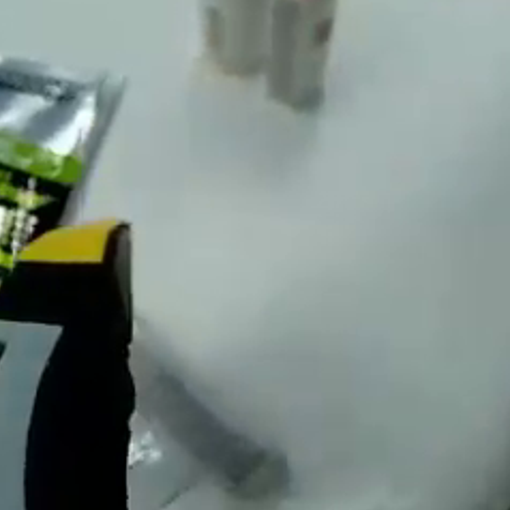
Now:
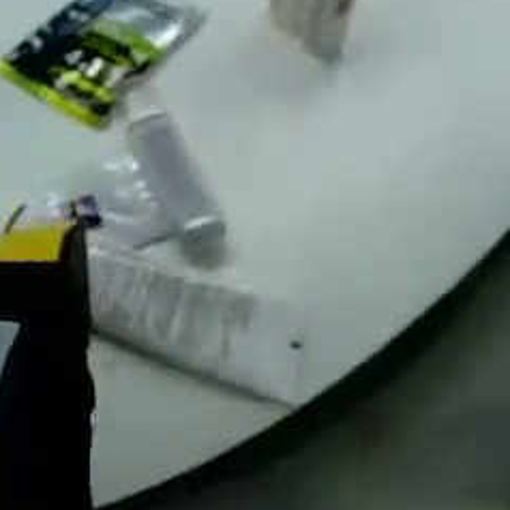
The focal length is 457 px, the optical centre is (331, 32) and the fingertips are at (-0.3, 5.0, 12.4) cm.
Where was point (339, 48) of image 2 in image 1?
[319, 86]
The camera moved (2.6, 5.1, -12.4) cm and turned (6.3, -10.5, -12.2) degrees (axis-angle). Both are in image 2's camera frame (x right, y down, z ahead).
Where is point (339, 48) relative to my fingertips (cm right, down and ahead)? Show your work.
Same point in image 1: (319, 86)
Lens distortion: small
With the camera's turn undone = (319, 86) rotated by (-6.3, 10.5, 12.2) degrees = (386, 144)
Parallax in y = 144 − 48 = 96 px
Pixels from centre = 144 − 32 = 112 px
Depth = (focal length × move down − pixels from centre × move ahead) ÷ parallax = (457 × 5.1 − 112 × (-12.4)) ÷ 96 = (2330.7 − (-1388.8)) ÷ 96 = 3719.5 ÷ 96 = 38.7 cm
Right of the camera = (x − centre x) × depth ÷ focal length = (339 − 331) × 38.7 ÷ 457 = 0.7 cm
Down from the camera = (y − centre y) × depth ÷ focal length = (48 − 32) × 38.7 ÷ 457 = 1.4 cm
Offset = (right, down, depth) − fingertips = (0.7, 1.4, 38.7) − (-0.3, 5.0, 12.4) = (1.0, -3.6, 26.3) cm
Between the fingers? no
